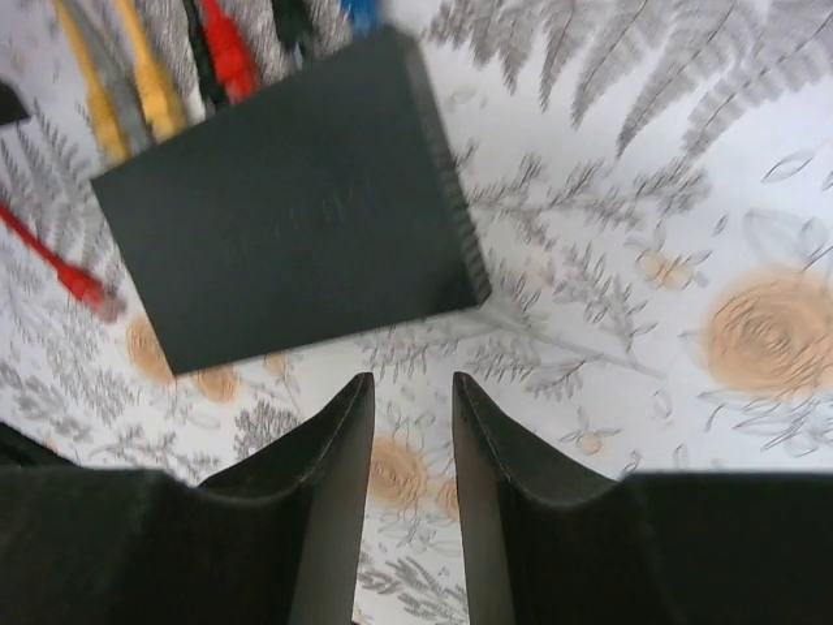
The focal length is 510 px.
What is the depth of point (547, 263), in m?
0.19
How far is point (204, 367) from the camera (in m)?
0.24
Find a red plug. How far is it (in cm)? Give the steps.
Location: (236, 68)
Opposite edges: (211, 54), (243, 43)
Apparent size = √((243 - 211)² + (54 - 43)²) = 34 px
Real size ≈ 1.3 cm
Distance = focal length × real size / apparent size = 510 × 1.3 / 34 = 19.5 cm
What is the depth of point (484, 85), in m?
0.18
